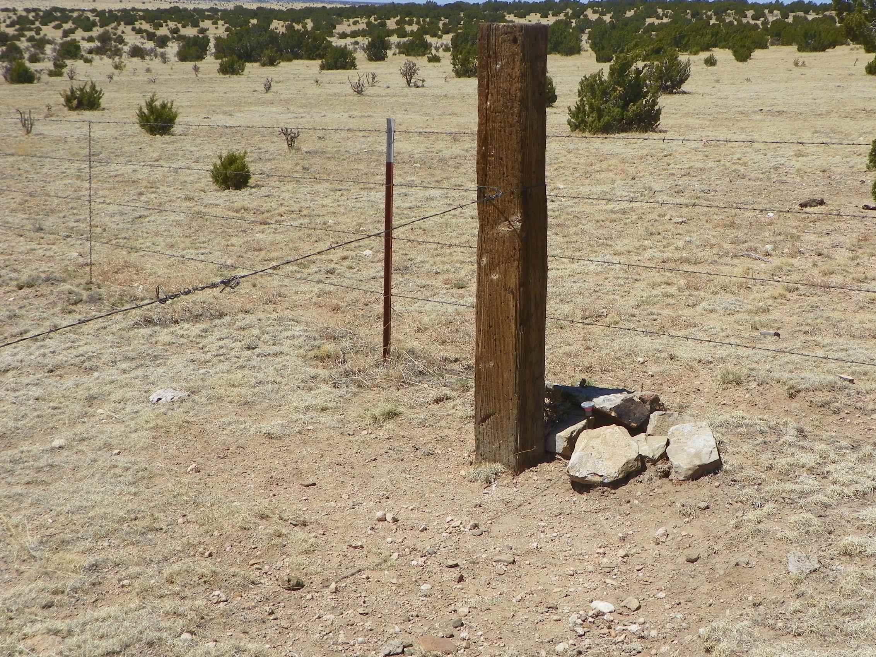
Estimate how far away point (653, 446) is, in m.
4.80
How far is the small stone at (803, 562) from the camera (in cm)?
387.1
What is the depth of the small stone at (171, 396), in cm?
576.2
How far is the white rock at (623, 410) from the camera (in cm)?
501.6
